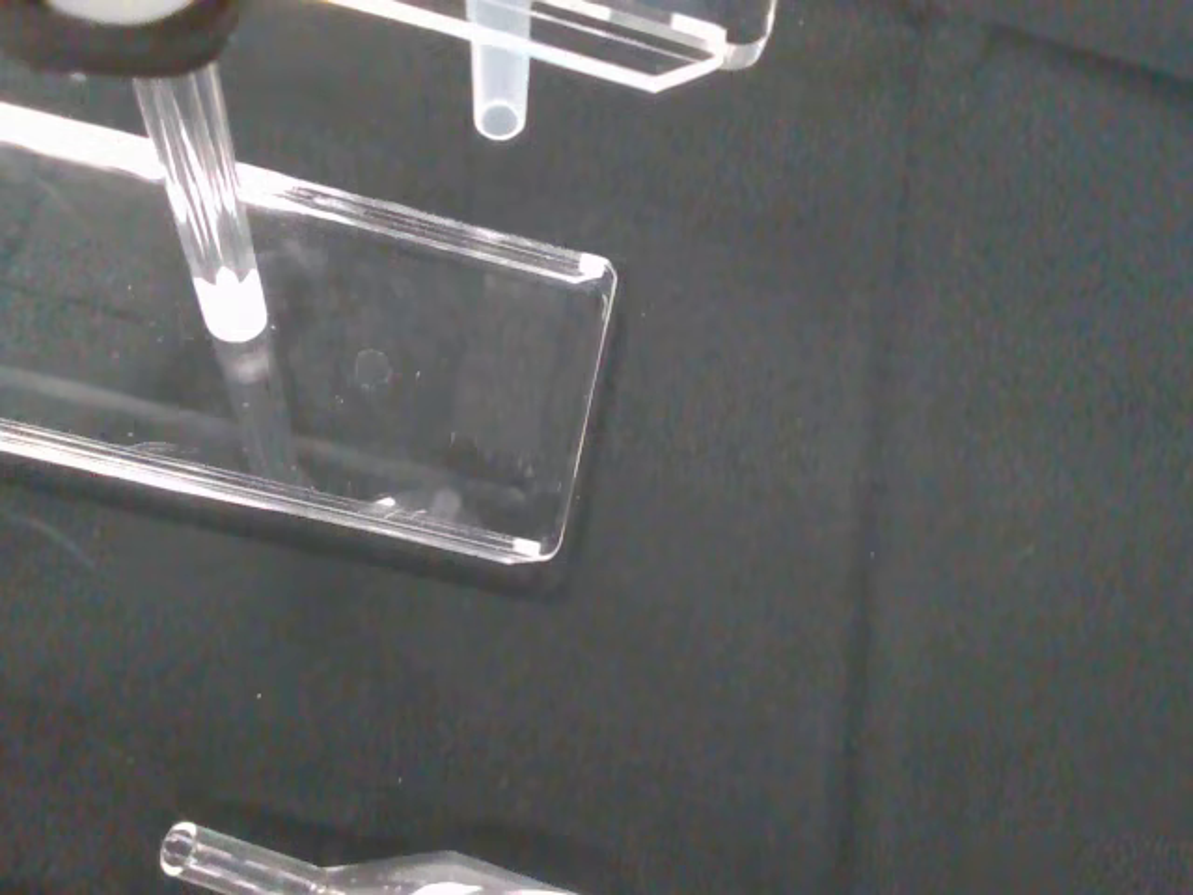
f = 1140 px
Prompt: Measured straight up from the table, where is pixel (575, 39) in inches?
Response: Around 7.0 in

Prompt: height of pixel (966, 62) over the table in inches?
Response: Around 0.0 in

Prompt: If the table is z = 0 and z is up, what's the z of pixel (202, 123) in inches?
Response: Around 3.8 in

